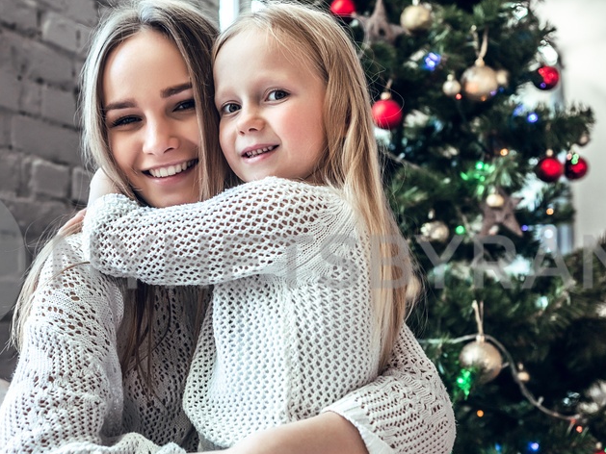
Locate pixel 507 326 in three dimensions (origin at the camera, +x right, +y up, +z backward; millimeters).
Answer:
(446, -219, -1677)

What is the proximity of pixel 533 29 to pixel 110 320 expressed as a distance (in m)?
1.31

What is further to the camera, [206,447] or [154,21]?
[154,21]

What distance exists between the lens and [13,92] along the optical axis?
1692 mm

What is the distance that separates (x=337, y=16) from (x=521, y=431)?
1.03m

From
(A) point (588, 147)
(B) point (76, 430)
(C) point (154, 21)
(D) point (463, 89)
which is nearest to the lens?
(B) point (76, 430)

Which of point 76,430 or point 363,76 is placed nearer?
point 76,430

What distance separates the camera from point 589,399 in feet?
5.88

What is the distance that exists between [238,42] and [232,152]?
157 mm

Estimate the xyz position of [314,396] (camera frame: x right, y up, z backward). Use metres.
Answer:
(0.01, -0.20, -0.88)

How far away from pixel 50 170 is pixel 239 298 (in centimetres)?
103

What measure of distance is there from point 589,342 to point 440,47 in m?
0.75

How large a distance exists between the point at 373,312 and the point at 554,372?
1.03m

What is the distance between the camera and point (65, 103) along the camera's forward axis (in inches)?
73.1

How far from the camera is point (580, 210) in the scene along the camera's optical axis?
6049 mm

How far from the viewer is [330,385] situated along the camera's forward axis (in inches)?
35.2

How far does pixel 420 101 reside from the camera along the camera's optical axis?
181 centimetres

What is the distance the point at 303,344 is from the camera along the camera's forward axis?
0.88 meters

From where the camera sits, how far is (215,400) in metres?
0.91

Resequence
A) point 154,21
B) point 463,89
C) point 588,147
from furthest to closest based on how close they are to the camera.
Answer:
1. point 588,147
2. point 463,89
3. point 154,21

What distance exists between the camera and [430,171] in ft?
5.82

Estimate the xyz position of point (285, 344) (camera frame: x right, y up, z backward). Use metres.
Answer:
(-0.02, -0.14, -0.87)

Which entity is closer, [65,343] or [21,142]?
[65,343]
